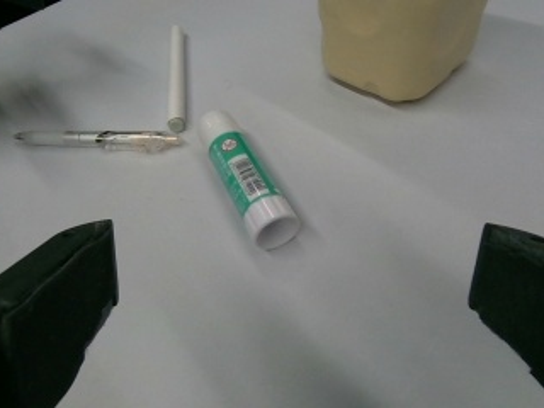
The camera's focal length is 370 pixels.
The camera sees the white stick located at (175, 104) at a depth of 273 millimeters.
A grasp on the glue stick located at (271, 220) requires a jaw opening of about 22 millimeters.
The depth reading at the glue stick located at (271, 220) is 176 millimeters.
